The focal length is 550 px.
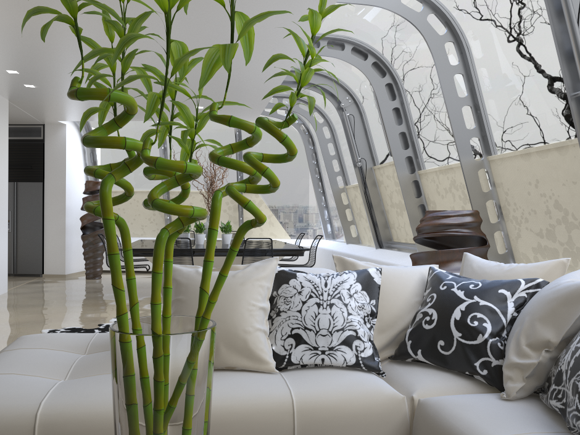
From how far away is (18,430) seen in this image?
1.88 metres

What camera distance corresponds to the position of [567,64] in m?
3.43

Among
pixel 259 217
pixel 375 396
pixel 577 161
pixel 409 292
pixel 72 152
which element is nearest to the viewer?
pixel 259 217

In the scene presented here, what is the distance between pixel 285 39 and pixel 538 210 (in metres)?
2.81

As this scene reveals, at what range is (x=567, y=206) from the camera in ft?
13.4

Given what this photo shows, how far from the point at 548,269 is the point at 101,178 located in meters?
2.21

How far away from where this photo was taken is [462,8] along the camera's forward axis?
4.68 m

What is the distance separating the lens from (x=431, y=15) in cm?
508

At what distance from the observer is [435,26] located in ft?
16.9

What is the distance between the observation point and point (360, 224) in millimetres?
9329

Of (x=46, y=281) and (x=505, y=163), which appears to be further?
(x=46, y=281)

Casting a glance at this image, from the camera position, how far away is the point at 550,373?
6.46 ft

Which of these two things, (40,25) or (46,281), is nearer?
(40,25)

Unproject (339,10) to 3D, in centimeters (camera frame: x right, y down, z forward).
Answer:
(49, -208, 551)

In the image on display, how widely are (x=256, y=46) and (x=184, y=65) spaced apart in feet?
15.9

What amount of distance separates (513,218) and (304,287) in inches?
118

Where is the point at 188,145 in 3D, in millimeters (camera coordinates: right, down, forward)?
(-232, -164, 1255)

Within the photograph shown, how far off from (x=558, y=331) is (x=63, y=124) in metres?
10.2

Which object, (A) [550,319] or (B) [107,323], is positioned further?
(B) [107,323]

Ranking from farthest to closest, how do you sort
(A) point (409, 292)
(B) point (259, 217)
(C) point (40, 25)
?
1. (C) point (40, 25)
2. (A) point (409, 292)
3. (B) point (259, 217)

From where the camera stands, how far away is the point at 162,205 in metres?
0.89

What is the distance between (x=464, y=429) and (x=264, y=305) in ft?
3.35

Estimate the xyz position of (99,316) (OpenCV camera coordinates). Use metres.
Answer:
(-2.21, 1.15, 6.35)
